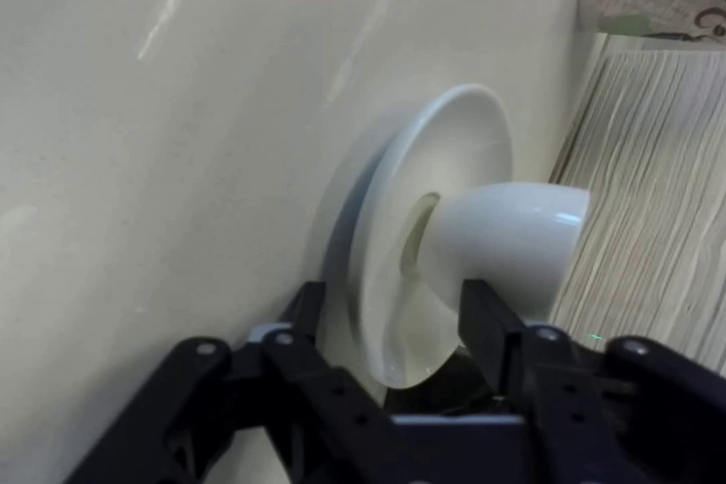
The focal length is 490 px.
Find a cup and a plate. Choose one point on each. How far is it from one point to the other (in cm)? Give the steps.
Cup: at (505, 236), depth ≈ 16.6 cm
Plate: at (390, 290), depth ≈ 20.0 cm
Gap across the image ≈ 3.9 cm
Depth gap = 20.0 - 16.6 = 3.4 cm
Straight-line distance = √(gap across the image² + depth gap²) = √(3.9² + 3.4²) = 5.2 cm
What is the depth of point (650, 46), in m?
0.347
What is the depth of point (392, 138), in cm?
17.9
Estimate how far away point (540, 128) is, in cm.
30.2
